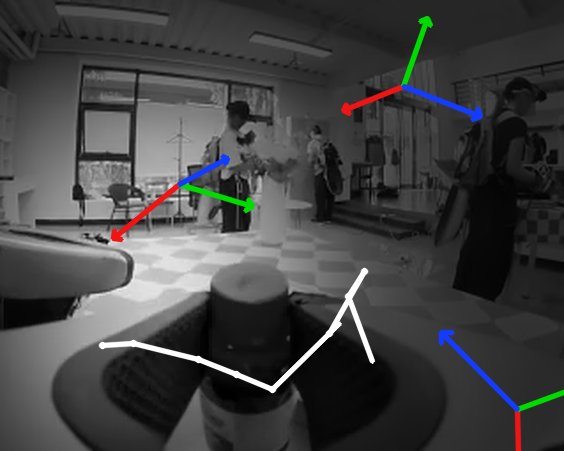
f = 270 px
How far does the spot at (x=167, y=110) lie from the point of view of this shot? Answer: 12.3 feet
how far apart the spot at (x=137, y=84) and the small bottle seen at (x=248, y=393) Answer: 15.1 feet
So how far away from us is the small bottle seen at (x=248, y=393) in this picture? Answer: 0.4 feet
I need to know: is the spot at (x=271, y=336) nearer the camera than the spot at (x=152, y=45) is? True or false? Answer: true
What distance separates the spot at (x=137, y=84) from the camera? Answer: 11.2 feet
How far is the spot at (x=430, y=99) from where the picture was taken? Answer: 14.4 feet
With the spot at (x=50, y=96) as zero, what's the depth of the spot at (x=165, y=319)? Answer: -8.7 feet
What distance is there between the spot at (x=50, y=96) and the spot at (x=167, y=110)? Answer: 6.1 feet
